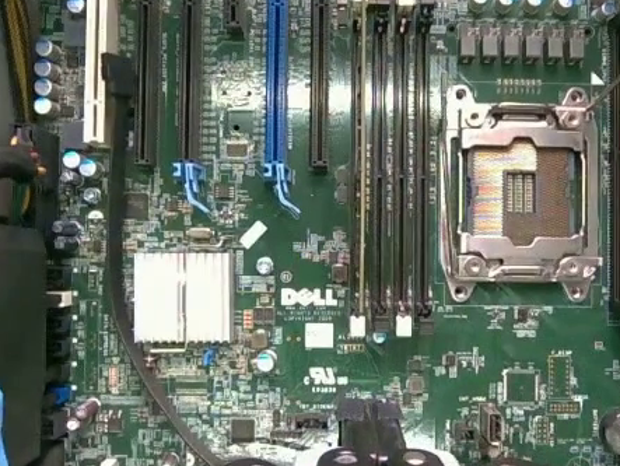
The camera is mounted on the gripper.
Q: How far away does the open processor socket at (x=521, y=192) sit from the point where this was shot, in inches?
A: 10.2 inches or so.
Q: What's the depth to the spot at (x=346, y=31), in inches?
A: 10.5 inches, roughly.
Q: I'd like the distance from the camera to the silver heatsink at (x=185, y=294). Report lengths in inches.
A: It's 10.1 inches away.
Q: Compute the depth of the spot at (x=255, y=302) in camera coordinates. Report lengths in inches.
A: It's 10.4 inches away.
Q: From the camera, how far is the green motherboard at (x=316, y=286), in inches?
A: About 10.3 inches from the camera.
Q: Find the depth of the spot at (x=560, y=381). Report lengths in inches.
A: That's 10.0 inches.
